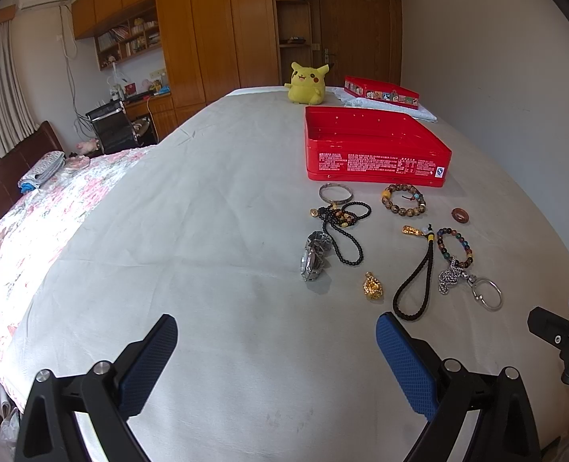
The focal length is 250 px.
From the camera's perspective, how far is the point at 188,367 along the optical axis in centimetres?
17.3

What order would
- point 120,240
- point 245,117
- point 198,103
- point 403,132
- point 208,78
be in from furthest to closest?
point 198,103 → point 208,78 → point 245,117 → point 403,132 → point 120,240

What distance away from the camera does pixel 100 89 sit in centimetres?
202.7

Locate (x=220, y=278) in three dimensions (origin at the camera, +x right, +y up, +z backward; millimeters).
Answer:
(-66, -49, -245)

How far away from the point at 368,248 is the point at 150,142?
2613mm

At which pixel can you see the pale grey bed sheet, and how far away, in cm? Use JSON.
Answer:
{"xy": [206, 221], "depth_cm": 31.8}

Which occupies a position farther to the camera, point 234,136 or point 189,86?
point 189,86

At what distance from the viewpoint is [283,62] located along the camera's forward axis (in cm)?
198.3

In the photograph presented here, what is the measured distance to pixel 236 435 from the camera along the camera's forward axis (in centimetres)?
13.1

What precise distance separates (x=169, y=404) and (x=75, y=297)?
0.20 metres

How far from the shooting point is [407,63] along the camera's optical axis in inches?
76.14

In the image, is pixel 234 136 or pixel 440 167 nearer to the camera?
pixel 440 167

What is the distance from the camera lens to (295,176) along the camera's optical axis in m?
0.39

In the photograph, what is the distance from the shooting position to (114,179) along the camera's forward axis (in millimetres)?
1195

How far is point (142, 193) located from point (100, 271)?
0.606ft

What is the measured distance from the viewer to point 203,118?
0.72 meters

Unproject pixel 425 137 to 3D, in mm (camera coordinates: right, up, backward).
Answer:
(291, 195, -417)

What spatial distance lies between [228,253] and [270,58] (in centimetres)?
220.1
